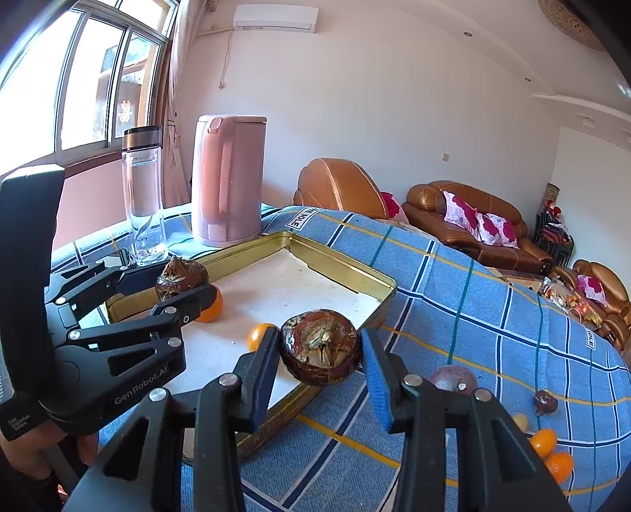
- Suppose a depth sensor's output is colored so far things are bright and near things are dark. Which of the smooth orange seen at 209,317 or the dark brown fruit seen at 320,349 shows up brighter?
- The smooth orange.
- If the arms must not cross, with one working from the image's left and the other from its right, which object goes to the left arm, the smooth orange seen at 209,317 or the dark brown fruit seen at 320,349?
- The smooth orange.
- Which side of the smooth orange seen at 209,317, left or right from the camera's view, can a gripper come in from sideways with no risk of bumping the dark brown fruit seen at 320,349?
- Left.
